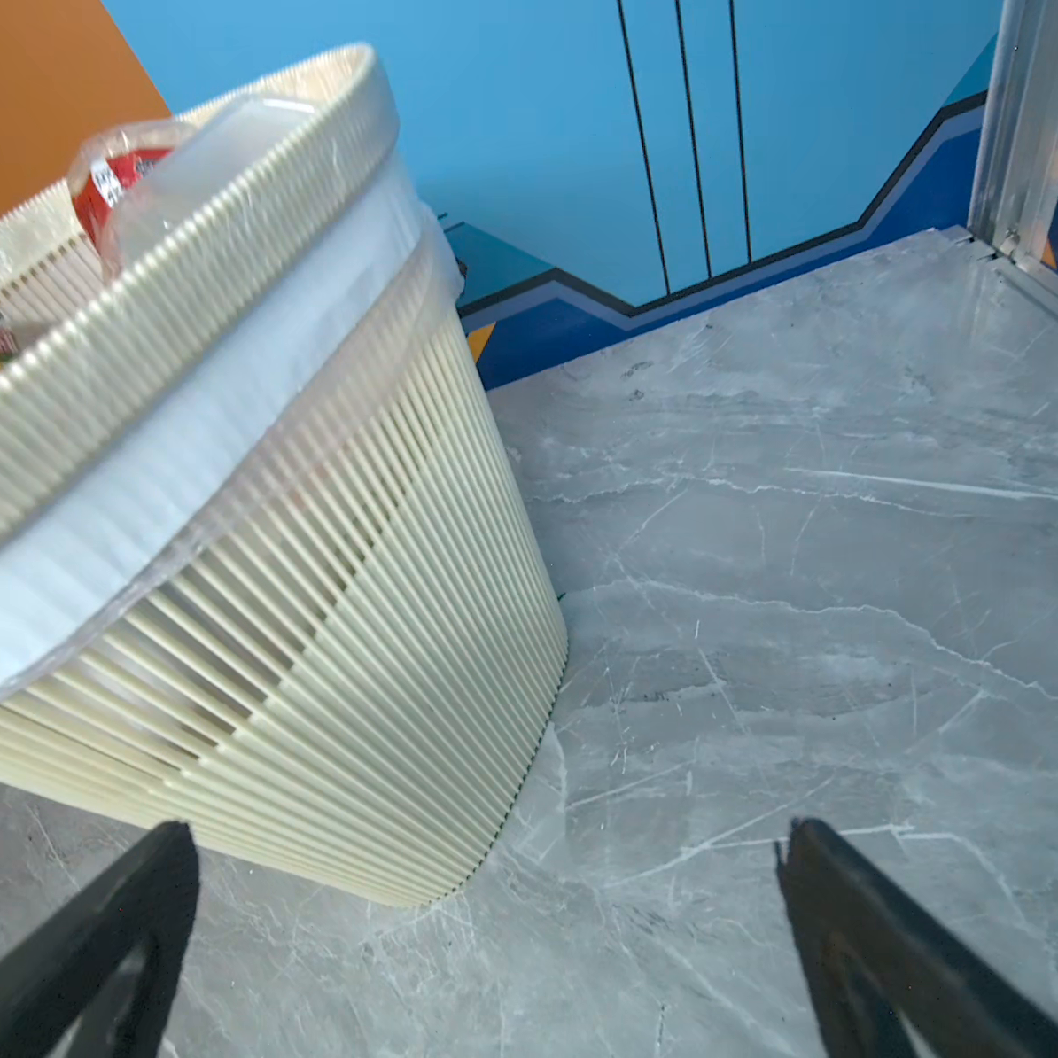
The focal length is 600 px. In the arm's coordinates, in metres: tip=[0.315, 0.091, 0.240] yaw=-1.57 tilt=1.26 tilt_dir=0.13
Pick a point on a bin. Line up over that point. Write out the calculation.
Bin: pixel (185, 590)
Going straight down, the gripper lands at: (689, 1019)
Offset right in the picture: about -0.073 m
Offset up in the picture: about 0.059 m
Picture right, in the arm's axes = (cos(yaw), sin(yaw)) = (cos(-1.57), sin(-1.57)) = (0.001, -1.000)
Picture up, in the arm's axes = (-sin(yaw), cos(yaw)) = (1.000, 0.001)
Move = offset right * picture right + offset up * picture up = -0.073 * (0.001, -1.000) + 0.059 * (1.000, 0.001) = (0.059, 0.073) m
New position = tip + move = (0.315, 0.091) + (0.059, 0.073) = (0.374, 0.164) m
Length of the move = sqrt(0.059^2 + 0.073^2) = 0.094 m
Lined up before moving (within 0.02 m)? 0.094 >= 0.02, so no
